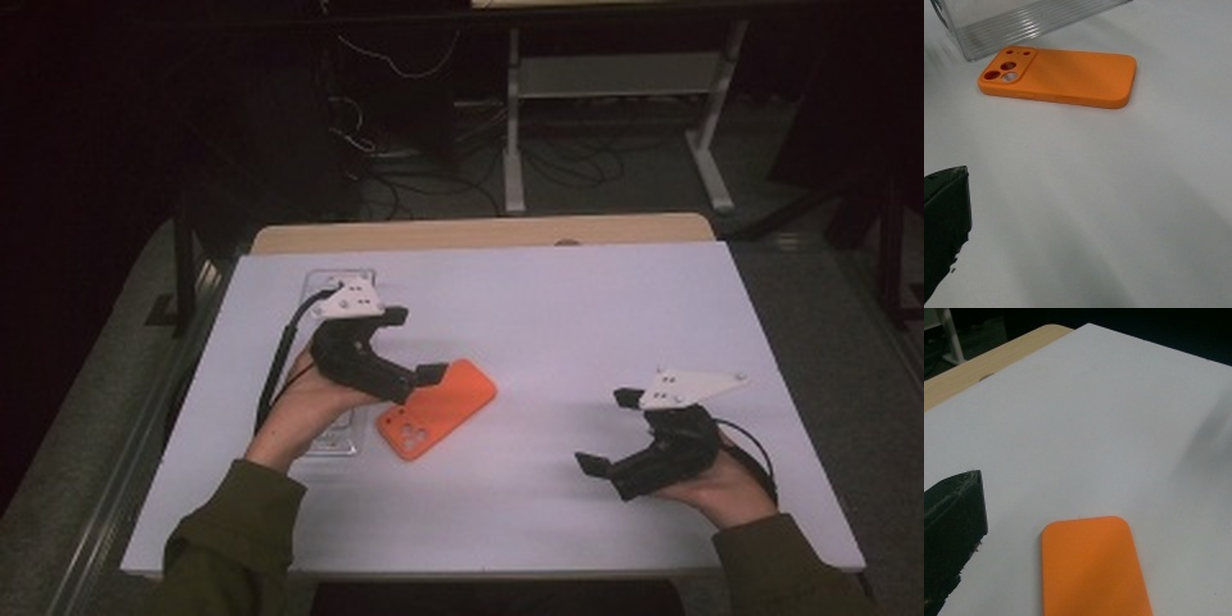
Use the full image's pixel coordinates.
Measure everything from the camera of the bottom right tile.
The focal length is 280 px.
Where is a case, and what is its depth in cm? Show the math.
Location: (1093, 568)
Edge pixels: (1041, 566), (1139, 566)
Size in the image = 1139 − 1041 = 98 px
Real size ≈ 7.5 cm
Depth = focal length × real size ÷ size in the image = 280 × 7.5 ÷ 98 = 21.4 cm
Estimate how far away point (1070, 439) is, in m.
0.33
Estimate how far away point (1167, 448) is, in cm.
32.5
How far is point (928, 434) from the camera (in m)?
0.32
